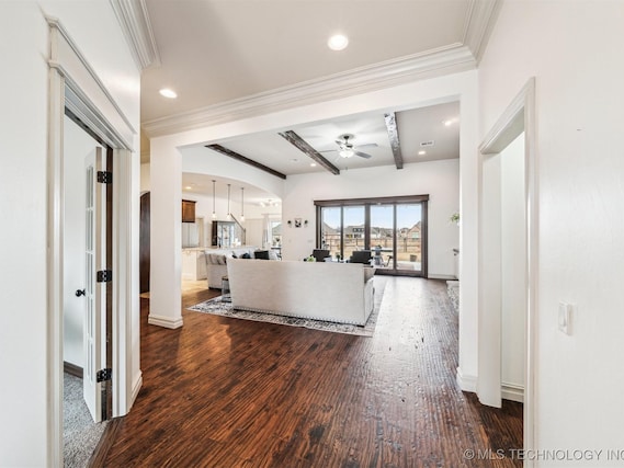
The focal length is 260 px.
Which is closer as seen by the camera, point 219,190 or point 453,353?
point 453,353

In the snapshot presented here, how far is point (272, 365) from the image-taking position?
8.60 ft

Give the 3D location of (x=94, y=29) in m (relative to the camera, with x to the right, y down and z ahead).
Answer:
(-1.18, -1.12, 1.45)

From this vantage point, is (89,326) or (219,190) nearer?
(89,326)

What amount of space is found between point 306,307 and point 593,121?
357 centimetres

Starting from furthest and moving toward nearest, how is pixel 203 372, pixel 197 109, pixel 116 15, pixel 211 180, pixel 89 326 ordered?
pixel 211 180 → pixel 197 109 → pixel 203 372 → pixel 89 326 → pixel 116 15

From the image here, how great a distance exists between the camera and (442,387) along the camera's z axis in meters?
2.24

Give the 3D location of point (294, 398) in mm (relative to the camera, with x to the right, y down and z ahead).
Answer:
(-136, 1312, 2101)

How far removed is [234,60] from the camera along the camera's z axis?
2481mm

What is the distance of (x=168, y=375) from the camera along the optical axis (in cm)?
245

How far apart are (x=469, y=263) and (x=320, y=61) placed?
2.26 meters

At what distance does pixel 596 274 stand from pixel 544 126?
694mm

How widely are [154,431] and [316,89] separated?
325 cm

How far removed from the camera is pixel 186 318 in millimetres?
4039

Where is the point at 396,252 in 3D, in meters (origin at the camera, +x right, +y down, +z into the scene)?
(2.57, 0.57, 7.96)

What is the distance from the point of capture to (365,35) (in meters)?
2.15

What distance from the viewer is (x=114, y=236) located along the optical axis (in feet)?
6.37

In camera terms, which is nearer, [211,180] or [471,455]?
[471,455]

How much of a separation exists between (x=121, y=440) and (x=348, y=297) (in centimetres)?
269

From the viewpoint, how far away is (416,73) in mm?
2459

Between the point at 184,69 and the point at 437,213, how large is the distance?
678cm

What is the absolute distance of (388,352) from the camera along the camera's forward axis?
9.51ft

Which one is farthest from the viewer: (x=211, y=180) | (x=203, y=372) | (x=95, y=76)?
(x=211, y=180)
